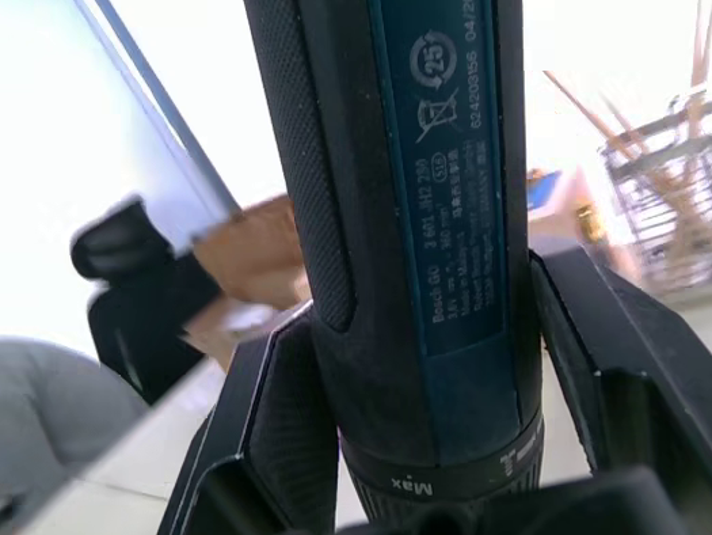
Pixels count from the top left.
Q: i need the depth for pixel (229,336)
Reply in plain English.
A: 62.9 centimetres.
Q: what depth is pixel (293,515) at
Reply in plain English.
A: 6.6 centimetres or so.
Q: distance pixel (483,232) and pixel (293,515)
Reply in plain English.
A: It comes to 4.2 centimetres.
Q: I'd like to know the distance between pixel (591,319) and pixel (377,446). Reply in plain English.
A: ~3.7 centimetres
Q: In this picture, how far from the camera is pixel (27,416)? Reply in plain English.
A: Approximately 88.7 centimetres.
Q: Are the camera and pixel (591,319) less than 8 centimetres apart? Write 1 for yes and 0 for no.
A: 1
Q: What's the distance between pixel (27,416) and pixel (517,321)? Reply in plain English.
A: The distance is about 101.7 centimetres.
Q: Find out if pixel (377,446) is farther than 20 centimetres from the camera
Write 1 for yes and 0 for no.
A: 0
